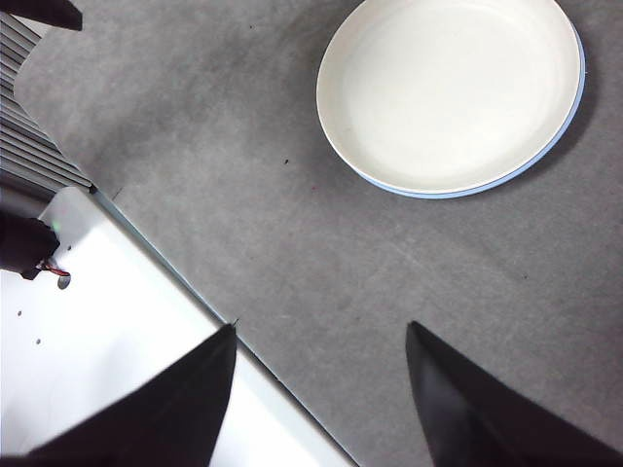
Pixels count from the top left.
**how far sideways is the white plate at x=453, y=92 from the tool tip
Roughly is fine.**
0.11 m right

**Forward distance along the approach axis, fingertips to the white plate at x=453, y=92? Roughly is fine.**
0.28 m

